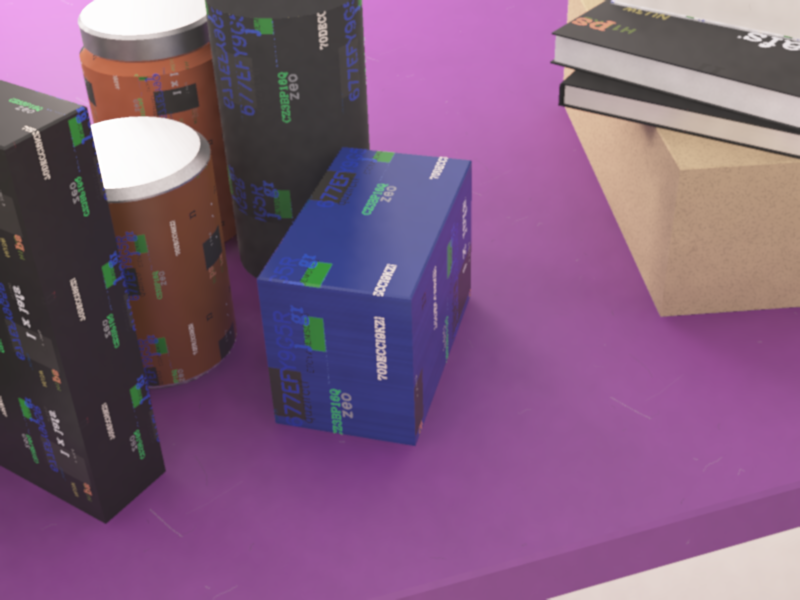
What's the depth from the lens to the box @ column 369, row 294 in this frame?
43.9 centimetres

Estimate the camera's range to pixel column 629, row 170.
59.2 centimetres

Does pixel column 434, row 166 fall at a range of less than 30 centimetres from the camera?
no

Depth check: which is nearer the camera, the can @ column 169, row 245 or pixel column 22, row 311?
pixel column 22, row 311

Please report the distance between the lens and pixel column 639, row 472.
46.6 centimetres

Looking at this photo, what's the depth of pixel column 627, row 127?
59.0 centimetres

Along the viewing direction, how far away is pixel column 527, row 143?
70.9 centimetres

